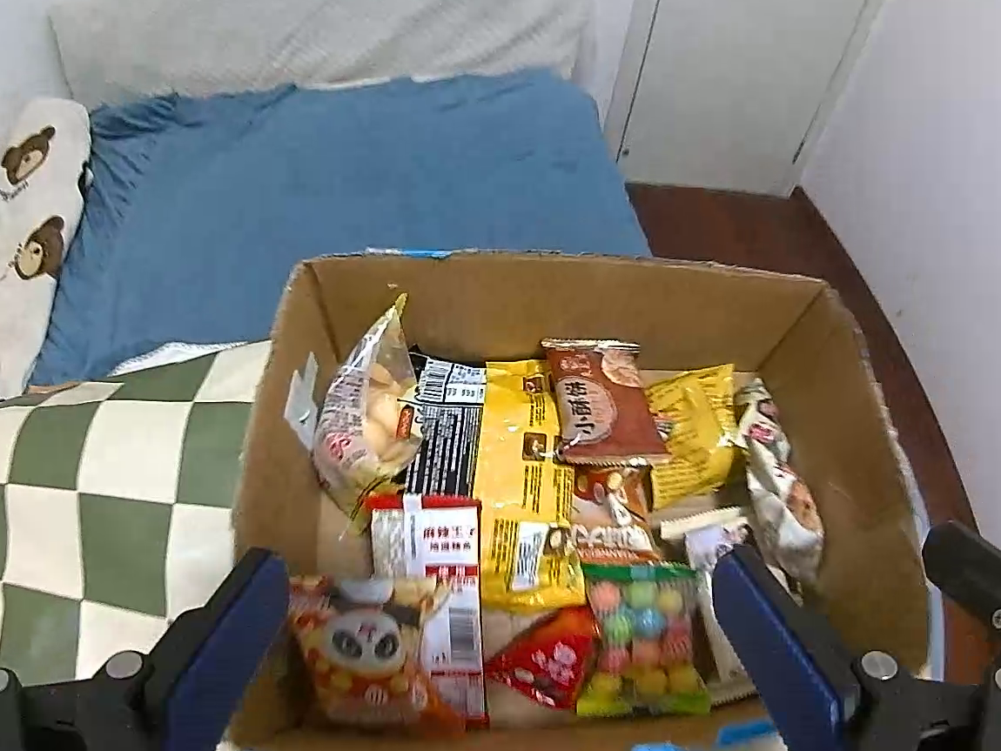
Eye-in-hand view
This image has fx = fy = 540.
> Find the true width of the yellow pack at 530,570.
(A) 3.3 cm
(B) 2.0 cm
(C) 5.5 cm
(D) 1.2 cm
C
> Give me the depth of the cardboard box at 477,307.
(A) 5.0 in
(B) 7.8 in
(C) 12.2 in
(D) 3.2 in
C
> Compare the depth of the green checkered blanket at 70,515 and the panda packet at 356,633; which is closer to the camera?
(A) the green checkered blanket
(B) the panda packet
B
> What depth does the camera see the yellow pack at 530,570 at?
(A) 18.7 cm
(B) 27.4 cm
B
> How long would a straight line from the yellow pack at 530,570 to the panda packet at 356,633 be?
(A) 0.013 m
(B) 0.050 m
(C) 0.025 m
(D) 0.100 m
D
